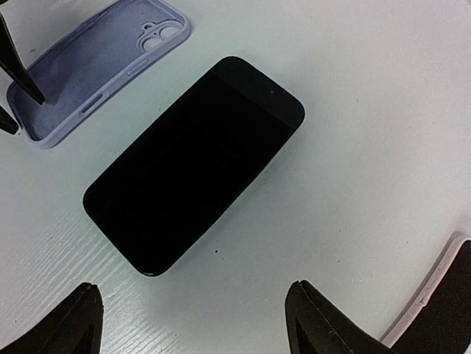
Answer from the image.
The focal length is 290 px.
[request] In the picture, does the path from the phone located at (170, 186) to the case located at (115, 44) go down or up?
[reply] up
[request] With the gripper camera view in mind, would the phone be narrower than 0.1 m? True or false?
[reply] true
